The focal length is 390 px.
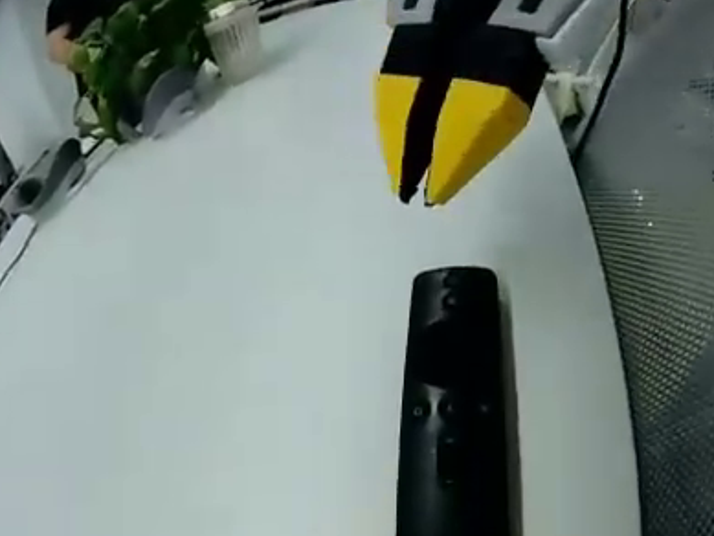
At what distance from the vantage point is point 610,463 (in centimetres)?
11.9

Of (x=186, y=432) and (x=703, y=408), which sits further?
(x=186, y=432)

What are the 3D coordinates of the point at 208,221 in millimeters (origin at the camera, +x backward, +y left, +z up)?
(-296, 120, 42)

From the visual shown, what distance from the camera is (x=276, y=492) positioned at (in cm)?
15.0

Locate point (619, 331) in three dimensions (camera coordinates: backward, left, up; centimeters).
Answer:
(-15.8, -12.8, -2.7)

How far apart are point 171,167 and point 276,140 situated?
13.9 centimetres

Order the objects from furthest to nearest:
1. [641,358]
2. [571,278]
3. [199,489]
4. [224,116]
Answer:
[224,116] → [571,278] → [199,489] → [641,358]

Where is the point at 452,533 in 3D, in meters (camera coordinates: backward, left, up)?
(-0.096, -0.026, -0.080)

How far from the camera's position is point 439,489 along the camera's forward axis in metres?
0.107

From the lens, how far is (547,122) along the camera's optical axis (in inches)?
11.25

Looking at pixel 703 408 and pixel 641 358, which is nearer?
pixel 703 408

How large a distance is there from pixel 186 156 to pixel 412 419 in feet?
1.300

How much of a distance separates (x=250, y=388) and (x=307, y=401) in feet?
0.113

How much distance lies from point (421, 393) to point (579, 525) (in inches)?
3.32

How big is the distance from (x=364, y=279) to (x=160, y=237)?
203 mm

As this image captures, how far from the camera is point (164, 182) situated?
0.378 m

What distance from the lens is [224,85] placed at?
56.2 cm

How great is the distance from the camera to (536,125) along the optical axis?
0.284 meters

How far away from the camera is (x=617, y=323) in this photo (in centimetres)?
16.2

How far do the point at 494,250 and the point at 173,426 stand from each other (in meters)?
0.202

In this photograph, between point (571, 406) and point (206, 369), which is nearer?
point (571, 406)

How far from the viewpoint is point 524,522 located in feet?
0.378

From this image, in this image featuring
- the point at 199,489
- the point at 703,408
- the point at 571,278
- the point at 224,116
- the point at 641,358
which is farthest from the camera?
the point at 224,116
